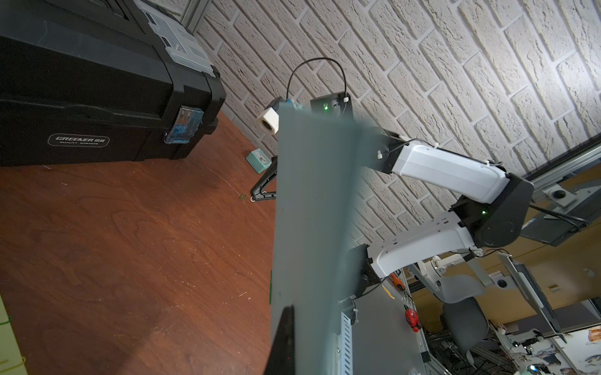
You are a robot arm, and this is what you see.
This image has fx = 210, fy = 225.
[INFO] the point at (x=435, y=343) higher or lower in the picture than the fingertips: lower
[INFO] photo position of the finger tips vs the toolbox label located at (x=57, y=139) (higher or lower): lower
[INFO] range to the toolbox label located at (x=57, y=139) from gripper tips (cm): 34.7
